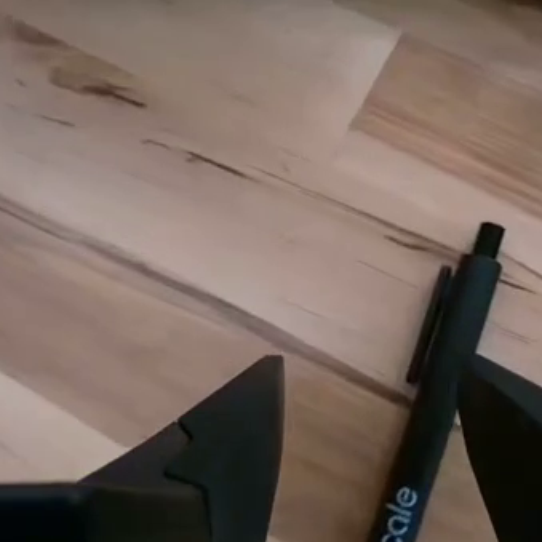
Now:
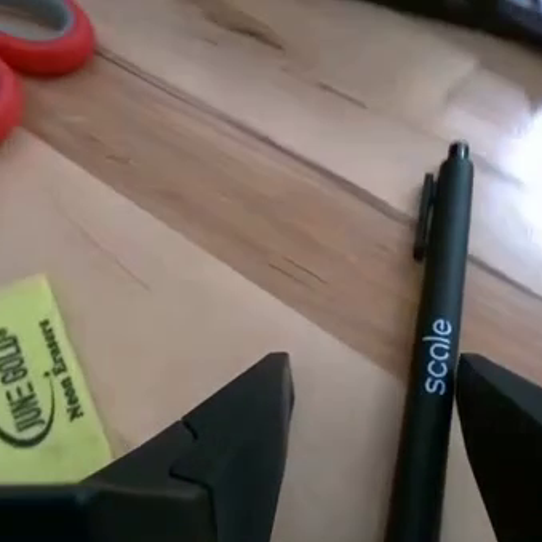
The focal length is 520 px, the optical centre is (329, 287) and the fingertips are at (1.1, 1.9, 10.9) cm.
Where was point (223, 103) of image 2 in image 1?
[87, 222]
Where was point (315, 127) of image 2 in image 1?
[188, 227]
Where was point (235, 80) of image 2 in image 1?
[96, 184]
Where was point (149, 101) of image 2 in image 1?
[15, 243]
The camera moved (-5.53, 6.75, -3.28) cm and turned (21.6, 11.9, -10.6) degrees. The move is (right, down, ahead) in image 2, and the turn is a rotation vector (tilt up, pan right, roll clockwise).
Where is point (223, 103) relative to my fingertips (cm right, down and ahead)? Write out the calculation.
In image 1: (87, 222)
Lens distortion: small
Corrected for the turn = (87, 222) rotated by (-21.6, -11.9, 10.6) degrees = (-64, 364)
Shift in x = -64 − 223 = -287 px
Pixels from centre = -64 − 329 = -393 px
Depth = (focal length × move right − pixels from centre × move ahead) / shift = (520 × (-5.53) − (-393) × (-3.28)) / (-287) = (-2875.6 − 1289.04) / (-287) = -4164.64 / (-287) = 14.5 cm
Right of the camera = (x − centre x) × depth / focal length = (223 − 329) × 14.5 / 520 = -3.0 cm
Down from the camera = (y − centre y) × depth / focal length = (103 − 287) × 14.5 / 520 = -5.1 cm
Offset = (right, down, depth) − fingertips = (-3.0, -5.1, 14.5) − (1.1, 1.9, 10.9) = (-4.1, -7.0, 3.6) cm
Is that point where the fingertips would close? no
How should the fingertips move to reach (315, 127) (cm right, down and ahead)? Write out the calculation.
In image 1: (188, 227)
Lens distortion: small
Corrected for the turn = (188, 227) rotated by (-21.6, -11.9, 10.6) degrees = (55, 390)
Shift in y = 390 − 127 = 263 px
Pixels from centre = 390 − 287 = 103 px
Depth = (focal length × move down − pixels from centre × move ahead) / shift = (520 × 6.75 − 103 × (-3.28)) / 263 = (3510 − (-337.84)) / 263 = 3847.84 / 263 = 14.6 cm
Right of the camera = (x − centre x) × depth / focal length = (315 − 329) × 14.6 / 520 = -0.4 cm
Down from the camera = (y − centre y) × depth / focal length = (127 − 287) × 14.6 / 520 = -4.5 cm
Offset = (right, down, depth) − fingertips = (-0.4, -4.5, 14.6) − (1.1, 1.9, 10.9) = (-1.5, -6.4, 3.7) cm
Is that point where the fingertips would close? no
